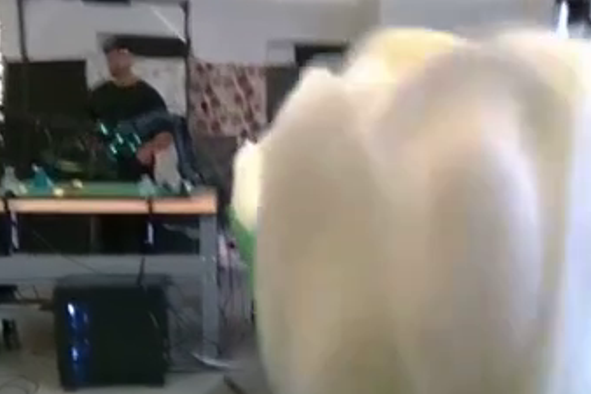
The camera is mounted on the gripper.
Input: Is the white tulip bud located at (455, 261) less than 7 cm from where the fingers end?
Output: yep
